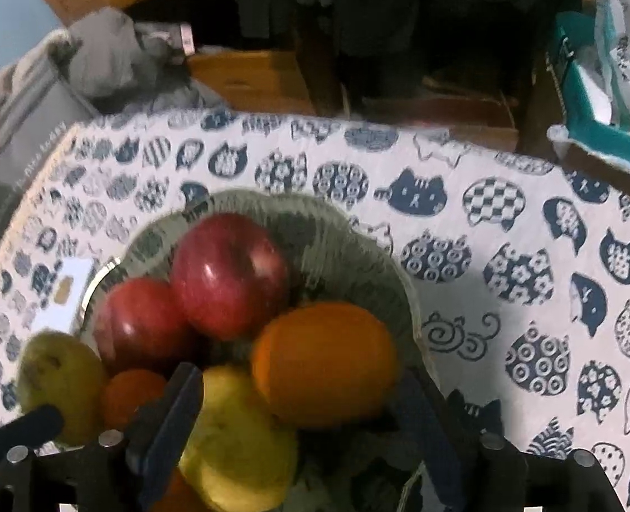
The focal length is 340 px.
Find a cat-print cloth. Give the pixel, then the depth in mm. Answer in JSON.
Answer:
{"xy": [566, 314], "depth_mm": 146}

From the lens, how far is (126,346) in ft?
0.558

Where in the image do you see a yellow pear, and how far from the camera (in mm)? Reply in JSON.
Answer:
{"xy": [242, 453], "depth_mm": 126}

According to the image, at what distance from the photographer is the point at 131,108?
641 mm

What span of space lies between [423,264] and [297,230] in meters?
0.088

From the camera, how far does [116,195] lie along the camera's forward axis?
1.020ft

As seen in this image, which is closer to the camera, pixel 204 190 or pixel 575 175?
pixel 575 175

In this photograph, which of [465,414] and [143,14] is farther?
[143,14]

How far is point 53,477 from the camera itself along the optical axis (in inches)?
2.12

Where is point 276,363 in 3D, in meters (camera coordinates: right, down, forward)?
(-0.016, 0.045, 0.139)

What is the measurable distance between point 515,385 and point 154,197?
0.315 m

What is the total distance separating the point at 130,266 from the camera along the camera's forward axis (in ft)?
0.772

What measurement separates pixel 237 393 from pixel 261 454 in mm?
31

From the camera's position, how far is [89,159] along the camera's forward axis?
35.3cm

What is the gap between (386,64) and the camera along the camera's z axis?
575 millimetres

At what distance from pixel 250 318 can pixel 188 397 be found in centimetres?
7.8

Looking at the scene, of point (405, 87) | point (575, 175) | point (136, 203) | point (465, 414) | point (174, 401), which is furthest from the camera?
point (405, 87)

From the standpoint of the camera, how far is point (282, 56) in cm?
60.6

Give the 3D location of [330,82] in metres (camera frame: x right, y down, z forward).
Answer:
(0.037, -0.388, 0.699)
